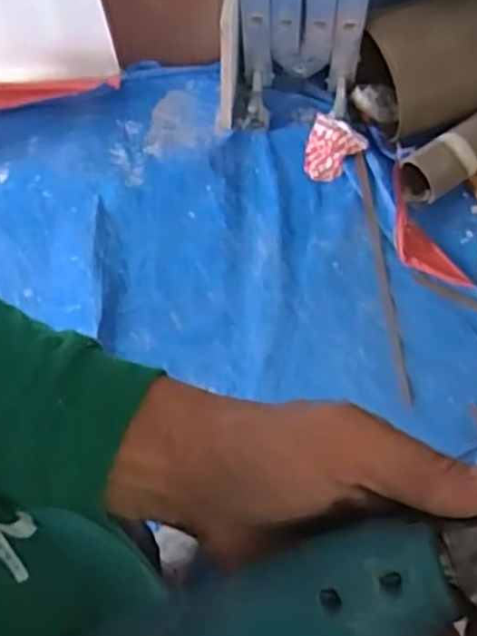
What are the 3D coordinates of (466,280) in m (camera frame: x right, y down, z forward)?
(0.513, -0.084, 1.575)

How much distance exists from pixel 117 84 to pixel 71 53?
0.156 meters

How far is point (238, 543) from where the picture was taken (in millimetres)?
308

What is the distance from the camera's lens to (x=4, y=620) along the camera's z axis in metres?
0.294

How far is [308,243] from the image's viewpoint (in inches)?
63.82

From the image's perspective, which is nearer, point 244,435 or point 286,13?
point 244,435

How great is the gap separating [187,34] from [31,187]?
522 mm

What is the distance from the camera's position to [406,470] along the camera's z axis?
255mm

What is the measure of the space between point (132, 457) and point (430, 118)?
1485 mm

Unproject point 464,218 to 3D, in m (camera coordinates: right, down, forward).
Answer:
(0.523, -0.231, 1.611)

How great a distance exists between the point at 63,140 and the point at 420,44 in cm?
86.7

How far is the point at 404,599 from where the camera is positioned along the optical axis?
0.243m

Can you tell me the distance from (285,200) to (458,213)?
40.6 centimetres

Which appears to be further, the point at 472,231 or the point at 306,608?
the point at 472,231

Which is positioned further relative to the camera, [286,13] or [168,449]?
[286,13]

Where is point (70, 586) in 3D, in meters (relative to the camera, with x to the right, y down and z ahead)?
(-0.074, 0.119, 0.337)

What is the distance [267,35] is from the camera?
1570mm

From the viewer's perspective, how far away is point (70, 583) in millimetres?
340

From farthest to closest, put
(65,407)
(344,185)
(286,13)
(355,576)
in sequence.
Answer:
1. (344,185)
2. (286,13)
3. (65,407)
4. (355,576)

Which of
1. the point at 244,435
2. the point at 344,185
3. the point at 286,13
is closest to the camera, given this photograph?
the point at 244,435

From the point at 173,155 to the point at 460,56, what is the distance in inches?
27.78

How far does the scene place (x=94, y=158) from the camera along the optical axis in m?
1.725

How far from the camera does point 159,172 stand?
1716 millimetres
